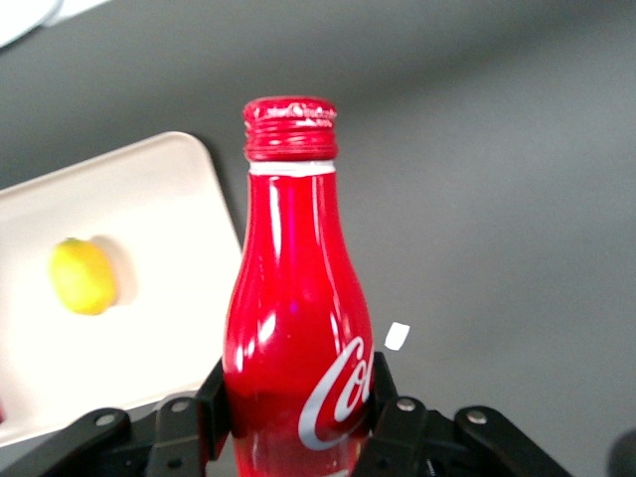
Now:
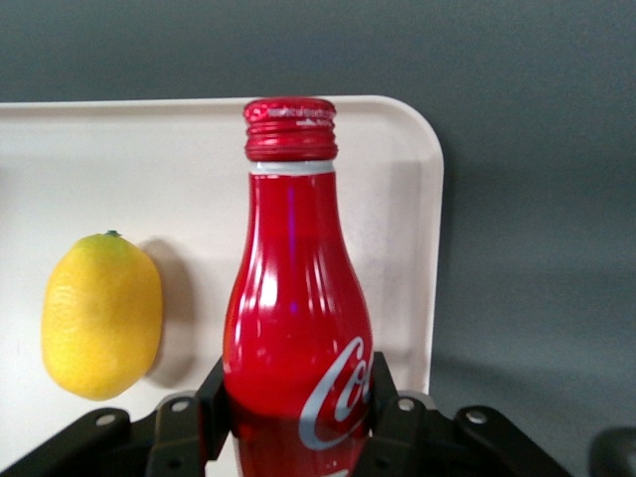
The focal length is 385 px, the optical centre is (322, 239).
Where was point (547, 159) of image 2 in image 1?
hidden
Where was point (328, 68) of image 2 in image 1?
[138, 123]
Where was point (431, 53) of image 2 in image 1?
[183, 101]
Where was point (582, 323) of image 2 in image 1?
hidden
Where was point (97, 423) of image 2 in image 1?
on the gripper
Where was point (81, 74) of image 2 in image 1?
[3, 168]
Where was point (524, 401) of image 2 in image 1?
hidden
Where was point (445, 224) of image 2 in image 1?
[219, 178]
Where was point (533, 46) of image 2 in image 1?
[225, 85]
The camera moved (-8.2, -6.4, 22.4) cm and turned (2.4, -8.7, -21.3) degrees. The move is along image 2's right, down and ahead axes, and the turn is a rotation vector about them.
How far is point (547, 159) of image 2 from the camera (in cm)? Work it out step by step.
Same point in image 1: hidden, so can't triangulate
Depth ≈ 18.4 cm
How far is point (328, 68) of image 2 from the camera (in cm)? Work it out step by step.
Same point in image 1: (138, 123)
Lens distortion: small
Corrected for the turn = (138, 123) rotated by (-2.4, 8.7, 21.3) degrees = (253, 101)
Disparity in x = 253 - 328 = -75 px
Pixels from centre = 253 - 322 = -69 px
Depth = (focal length · move right - pixels from centre · move ahead) / disparity = (385 · (-8.2) - (-69) · 22.4) / (-75) = (-3157 - (-1545.6)) / (-75) = -1611.4 / (-75) = 21.5 cm
